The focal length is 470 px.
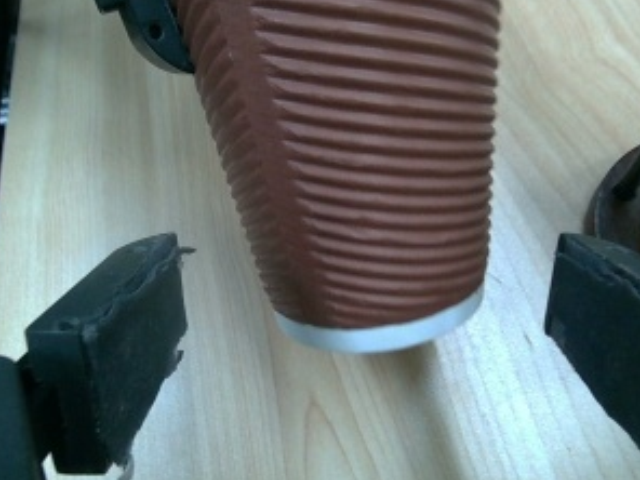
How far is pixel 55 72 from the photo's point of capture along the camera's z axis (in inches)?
10.67

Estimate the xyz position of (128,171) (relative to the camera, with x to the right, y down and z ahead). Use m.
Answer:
(-0.093, -0.033, 0.229)

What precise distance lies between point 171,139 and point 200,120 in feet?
0.057

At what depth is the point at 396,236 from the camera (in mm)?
102

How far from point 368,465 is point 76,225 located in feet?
0.537

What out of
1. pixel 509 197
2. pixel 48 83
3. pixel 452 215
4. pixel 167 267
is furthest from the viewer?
pixel 48 83

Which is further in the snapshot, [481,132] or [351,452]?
[351,452]

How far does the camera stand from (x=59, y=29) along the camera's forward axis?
29.0 centimetres

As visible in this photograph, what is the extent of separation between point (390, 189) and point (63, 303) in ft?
0.207

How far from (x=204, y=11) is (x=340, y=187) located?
0.045m

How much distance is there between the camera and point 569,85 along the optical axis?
0.723 ft

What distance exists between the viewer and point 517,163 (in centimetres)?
20.3

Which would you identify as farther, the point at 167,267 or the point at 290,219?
the point at 290,219

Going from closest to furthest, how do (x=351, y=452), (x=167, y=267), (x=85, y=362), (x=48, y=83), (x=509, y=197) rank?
(x=85, y=362), (x=167, y=267), (x=351, y=452), (x=509, y=197), (x=48, y=83)

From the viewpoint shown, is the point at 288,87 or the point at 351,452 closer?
the point at 288,87

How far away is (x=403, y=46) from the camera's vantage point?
0.089 meters

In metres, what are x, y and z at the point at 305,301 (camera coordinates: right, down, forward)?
(-0.003, 0.015, 0.114)

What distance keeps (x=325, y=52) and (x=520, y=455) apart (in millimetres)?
138

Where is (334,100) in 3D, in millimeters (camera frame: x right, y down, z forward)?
(3, -27, 91)

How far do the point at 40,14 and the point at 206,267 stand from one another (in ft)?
0.753

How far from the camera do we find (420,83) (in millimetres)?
92

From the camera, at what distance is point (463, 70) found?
94 mm

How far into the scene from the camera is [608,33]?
0.233 meters
